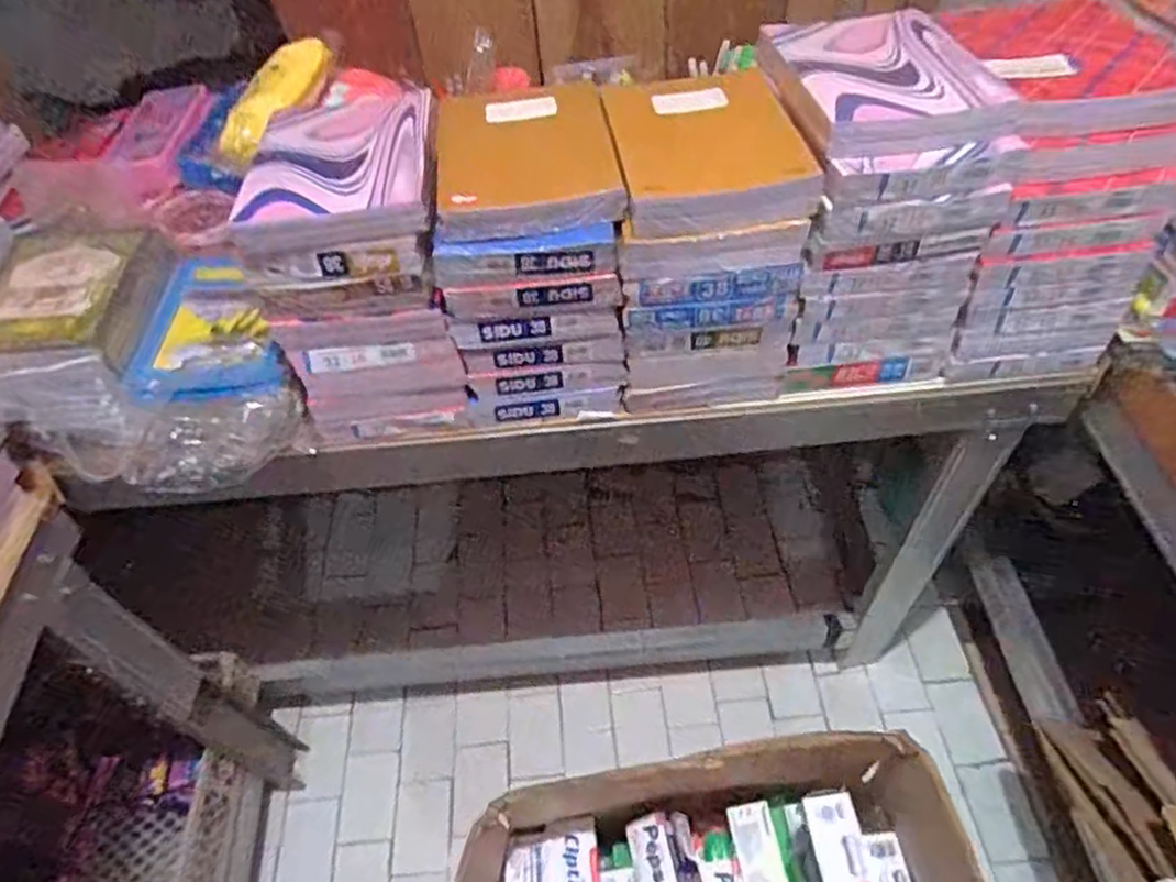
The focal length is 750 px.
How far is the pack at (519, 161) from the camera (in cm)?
69.7
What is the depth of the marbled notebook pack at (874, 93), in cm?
68.3
